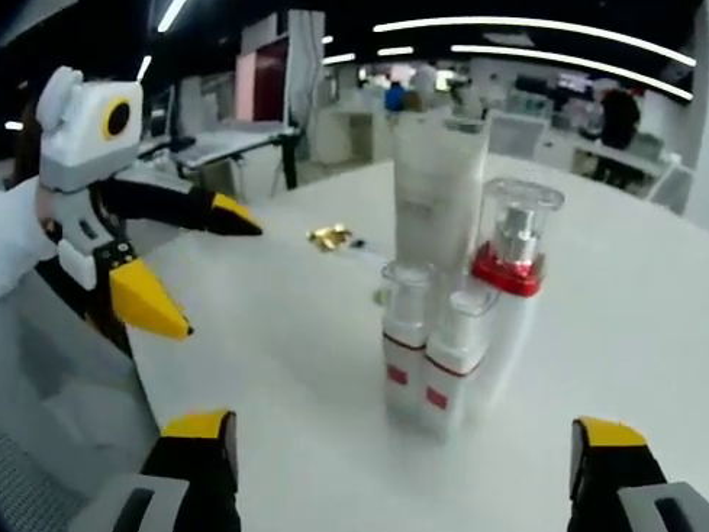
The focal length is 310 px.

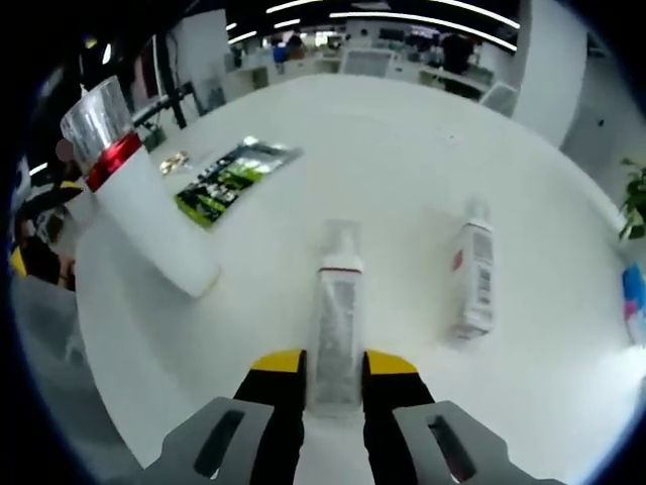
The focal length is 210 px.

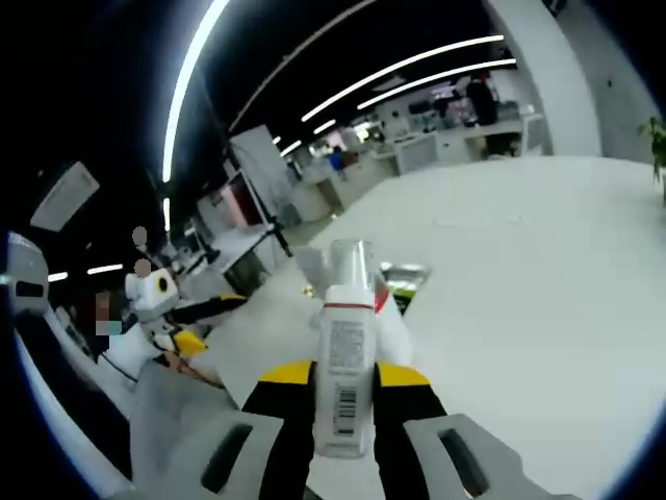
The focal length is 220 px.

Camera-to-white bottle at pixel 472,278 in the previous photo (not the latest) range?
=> Around 0.12 m.
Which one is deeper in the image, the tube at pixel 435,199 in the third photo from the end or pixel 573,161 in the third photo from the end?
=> That's pixel 573,161 in the third photo from the end.
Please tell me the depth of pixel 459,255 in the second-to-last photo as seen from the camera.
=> Roughly 0.14 m from the viewpoint.
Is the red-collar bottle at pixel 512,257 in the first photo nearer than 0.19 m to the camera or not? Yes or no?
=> Yes
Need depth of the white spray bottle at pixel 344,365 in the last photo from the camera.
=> The depth is 0.09 m.
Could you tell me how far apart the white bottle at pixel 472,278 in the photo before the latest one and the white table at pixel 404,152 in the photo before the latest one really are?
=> Roughly 0.21 m.
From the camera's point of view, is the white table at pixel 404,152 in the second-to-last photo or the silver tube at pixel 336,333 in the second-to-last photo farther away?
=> I think the white table.
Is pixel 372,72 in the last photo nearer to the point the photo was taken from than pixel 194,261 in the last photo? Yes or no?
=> No
